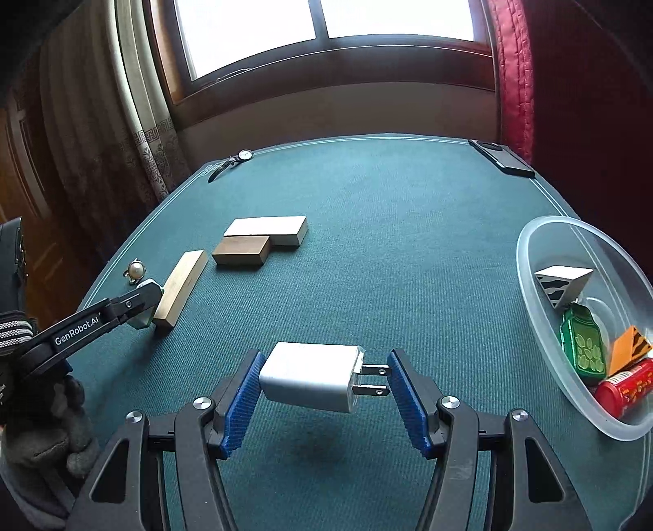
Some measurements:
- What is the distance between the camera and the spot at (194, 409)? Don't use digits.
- Sixty-seven millimetres
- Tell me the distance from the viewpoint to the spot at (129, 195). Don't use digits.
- Six hundred ninety-six millimetres
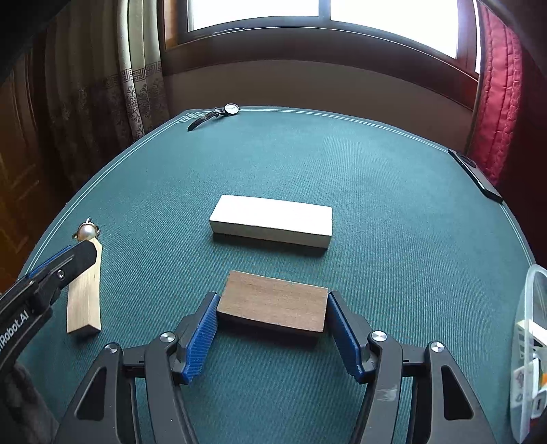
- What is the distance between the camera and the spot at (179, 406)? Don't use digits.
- Forty-four millimetres
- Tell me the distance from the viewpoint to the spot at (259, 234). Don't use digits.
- One hundred fifty-four millimetres
